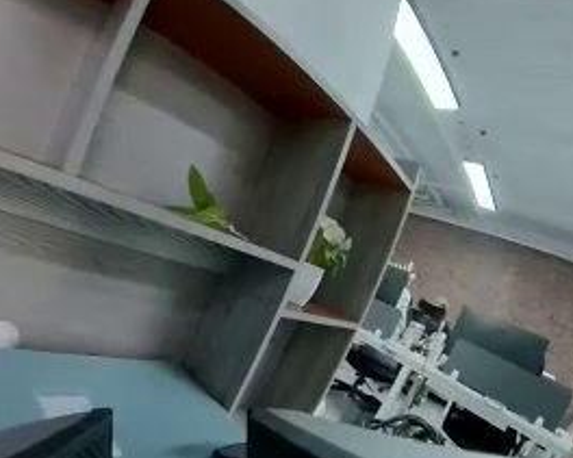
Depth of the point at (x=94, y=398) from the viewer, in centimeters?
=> 28.3 centimeters
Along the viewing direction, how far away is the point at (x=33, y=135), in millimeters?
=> 275 millimeters
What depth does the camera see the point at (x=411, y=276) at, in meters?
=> 2.613 meters
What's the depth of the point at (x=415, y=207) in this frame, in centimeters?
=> 530.0 centimeters
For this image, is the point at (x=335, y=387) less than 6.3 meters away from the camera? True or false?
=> True
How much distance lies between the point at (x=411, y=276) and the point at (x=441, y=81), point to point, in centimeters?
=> 139.7 centimeters
